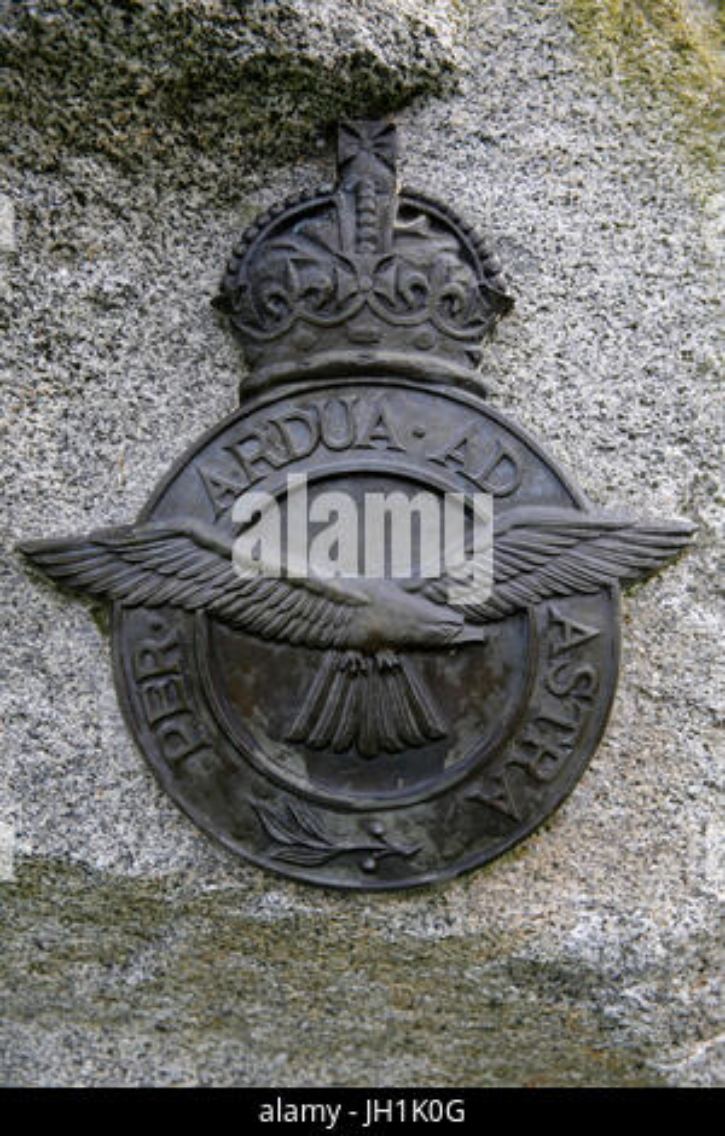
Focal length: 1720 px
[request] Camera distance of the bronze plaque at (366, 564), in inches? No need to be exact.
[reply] 38in
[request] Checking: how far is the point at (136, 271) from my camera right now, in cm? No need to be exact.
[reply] 101cm
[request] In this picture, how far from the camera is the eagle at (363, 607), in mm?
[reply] 950mm
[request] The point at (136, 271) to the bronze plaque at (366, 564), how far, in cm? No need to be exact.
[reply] 22cm
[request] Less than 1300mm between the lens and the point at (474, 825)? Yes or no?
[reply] yes
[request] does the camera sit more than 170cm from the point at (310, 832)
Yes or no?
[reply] no
